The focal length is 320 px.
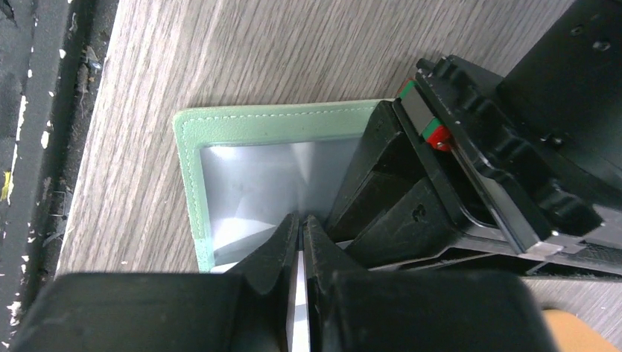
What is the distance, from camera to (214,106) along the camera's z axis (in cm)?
12.4

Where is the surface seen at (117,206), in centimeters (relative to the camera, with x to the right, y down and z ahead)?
(-8.0, 1.3, 13.1)

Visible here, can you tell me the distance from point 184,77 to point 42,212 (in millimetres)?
79

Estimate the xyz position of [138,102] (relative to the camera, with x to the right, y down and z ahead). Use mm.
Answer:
(-63, -27, 117)

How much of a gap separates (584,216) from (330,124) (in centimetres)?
9.0

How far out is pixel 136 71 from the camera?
4.43 inches

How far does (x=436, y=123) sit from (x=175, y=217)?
111 millimetres

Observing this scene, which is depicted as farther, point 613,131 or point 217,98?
point 217,98

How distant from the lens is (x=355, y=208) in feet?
0.448

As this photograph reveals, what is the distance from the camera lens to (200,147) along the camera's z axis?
0.128 meters

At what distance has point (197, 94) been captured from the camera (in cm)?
12.0

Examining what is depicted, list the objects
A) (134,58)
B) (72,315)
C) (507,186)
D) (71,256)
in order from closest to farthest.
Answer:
(72,315) < (507,186) < (134,58) < (71,256)

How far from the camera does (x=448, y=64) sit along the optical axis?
11.1cm

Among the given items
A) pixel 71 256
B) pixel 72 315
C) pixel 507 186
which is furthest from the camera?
pixel 71 256

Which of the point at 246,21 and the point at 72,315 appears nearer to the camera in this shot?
the point at 72,315

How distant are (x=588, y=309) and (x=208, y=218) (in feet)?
0.979

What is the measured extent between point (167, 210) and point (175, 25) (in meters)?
0.074

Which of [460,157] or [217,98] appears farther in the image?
[217,98]

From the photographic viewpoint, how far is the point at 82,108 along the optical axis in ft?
0.372

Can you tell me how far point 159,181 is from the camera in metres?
0.131

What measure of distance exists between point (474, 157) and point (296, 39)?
0.076 metres

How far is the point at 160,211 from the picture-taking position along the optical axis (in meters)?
0.136

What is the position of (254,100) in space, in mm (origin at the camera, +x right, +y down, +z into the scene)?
(-22, -29, 126)
